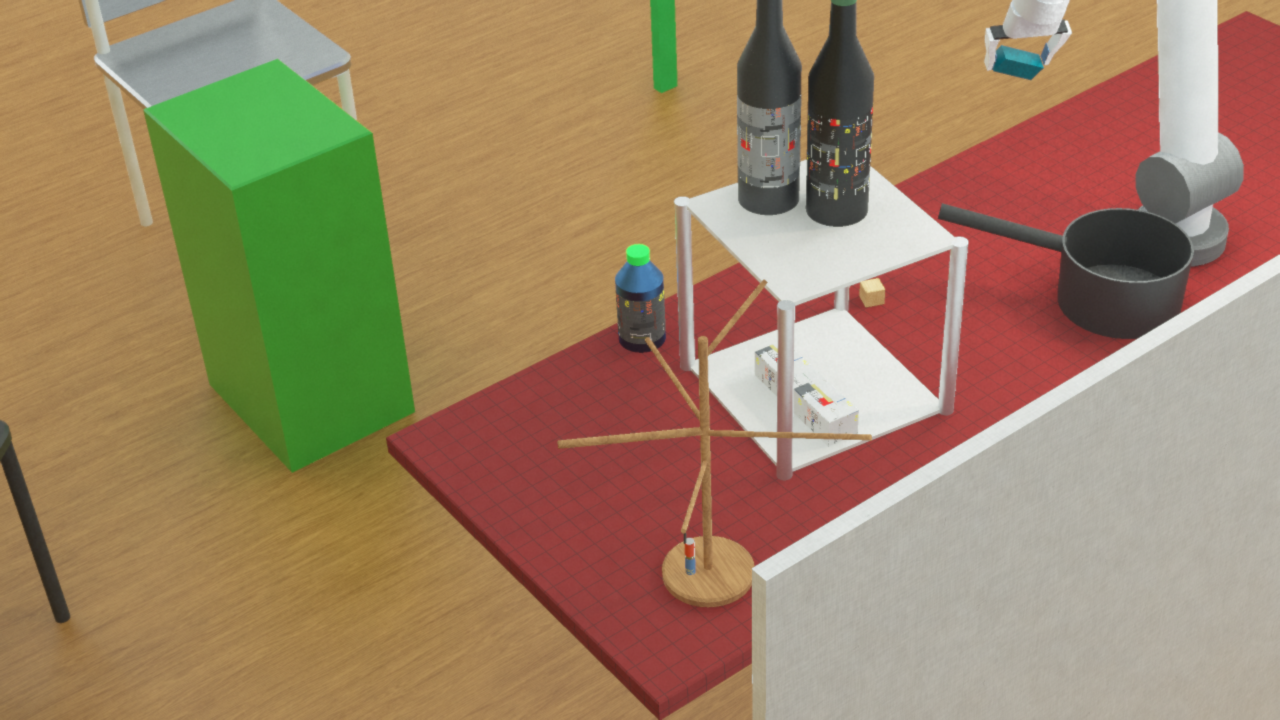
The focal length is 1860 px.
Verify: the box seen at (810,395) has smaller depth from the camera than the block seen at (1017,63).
Yes
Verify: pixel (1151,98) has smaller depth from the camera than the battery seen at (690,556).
No
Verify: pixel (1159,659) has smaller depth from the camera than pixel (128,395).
Yes
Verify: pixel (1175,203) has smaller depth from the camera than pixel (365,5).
Yes
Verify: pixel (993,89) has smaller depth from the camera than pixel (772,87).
No
